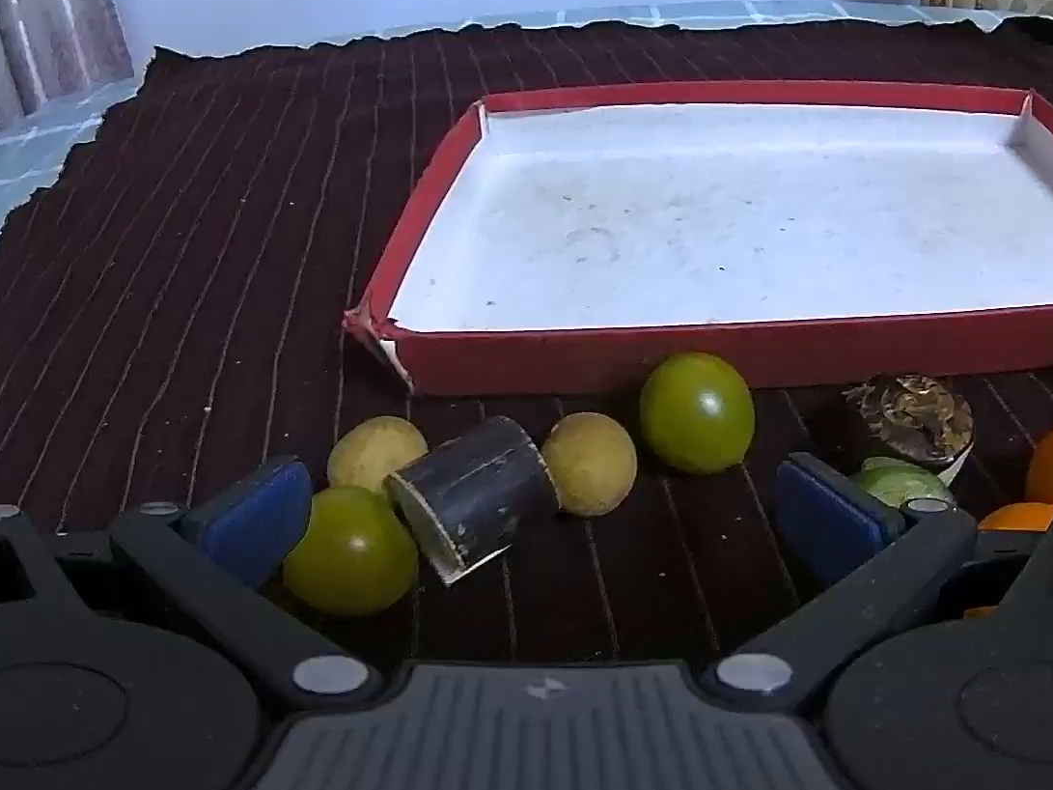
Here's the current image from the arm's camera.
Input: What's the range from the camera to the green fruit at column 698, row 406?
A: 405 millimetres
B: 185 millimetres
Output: B
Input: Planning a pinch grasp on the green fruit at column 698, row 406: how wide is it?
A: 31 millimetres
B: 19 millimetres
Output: A
